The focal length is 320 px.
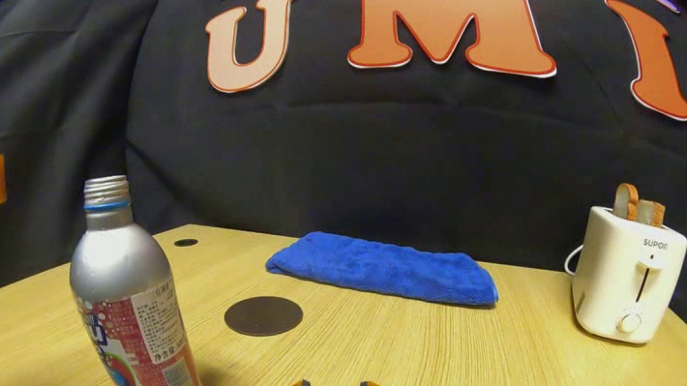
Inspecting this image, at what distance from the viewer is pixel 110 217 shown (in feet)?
0.431

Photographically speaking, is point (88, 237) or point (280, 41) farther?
point (280, 41)

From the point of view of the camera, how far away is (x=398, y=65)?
516 mm

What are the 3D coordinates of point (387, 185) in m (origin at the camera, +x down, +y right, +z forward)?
(-0.018, 0.081, 0.569)

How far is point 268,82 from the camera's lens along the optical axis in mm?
636

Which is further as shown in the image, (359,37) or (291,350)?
(359,37)

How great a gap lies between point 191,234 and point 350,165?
1.459 ft

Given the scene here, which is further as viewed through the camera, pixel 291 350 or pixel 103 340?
pixel 291 350

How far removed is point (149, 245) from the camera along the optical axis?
0.475ft

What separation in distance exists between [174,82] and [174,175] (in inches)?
12.68

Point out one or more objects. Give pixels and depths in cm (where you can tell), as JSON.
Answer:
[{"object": "dark round coaster", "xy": [264, 315], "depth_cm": 32.7}, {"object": "desk", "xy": [533, 381], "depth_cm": 19.3}, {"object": "toaster", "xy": [624, 275]}, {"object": "blue cloth", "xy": [387, 270], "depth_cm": 44.4}]

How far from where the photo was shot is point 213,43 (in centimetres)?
69.9

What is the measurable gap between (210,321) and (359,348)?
6.99 inches

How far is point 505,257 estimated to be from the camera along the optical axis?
50.3 centimetres

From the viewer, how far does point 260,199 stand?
2.270ft

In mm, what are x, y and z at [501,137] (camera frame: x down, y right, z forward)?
(-116, 260, 464)

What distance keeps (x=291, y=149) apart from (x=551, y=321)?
1.895ft

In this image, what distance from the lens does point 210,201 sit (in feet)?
2.506
